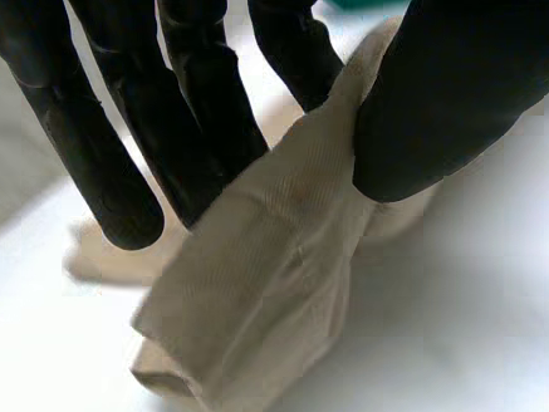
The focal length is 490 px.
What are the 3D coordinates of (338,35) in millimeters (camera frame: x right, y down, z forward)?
(94, -249, 744)

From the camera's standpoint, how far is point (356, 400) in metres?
0.28

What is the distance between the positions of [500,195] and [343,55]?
1.230ft

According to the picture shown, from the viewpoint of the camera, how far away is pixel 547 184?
34.3 cm

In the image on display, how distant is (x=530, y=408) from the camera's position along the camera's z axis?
0.24m

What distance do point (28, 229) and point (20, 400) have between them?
347mm

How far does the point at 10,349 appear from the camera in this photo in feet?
1.47

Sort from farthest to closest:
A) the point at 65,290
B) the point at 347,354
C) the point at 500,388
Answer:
the point at 65,290 → the point at 347,354 → the point at 500,388

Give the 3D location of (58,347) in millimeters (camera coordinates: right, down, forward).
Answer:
(-189, 124, 418)

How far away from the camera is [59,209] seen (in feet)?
2.25

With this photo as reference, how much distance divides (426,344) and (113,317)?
0.26 meters

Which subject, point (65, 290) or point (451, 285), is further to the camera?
point (65, 290)

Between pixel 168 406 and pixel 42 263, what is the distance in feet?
1.07

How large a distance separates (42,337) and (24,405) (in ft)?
0.25

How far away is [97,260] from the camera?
508mm

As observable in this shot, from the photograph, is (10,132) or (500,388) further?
(10,132)

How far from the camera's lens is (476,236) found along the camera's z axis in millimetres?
336

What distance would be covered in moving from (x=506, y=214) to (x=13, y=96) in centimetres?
67.0

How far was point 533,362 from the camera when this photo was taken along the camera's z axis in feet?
0.85

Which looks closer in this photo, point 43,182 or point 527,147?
point 527,147

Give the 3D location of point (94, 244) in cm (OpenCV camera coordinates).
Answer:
(-19.8, 4.2, 53.8)

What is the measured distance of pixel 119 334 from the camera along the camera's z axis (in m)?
0.40

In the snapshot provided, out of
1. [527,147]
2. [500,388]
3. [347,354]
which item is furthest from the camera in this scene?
[527,147]
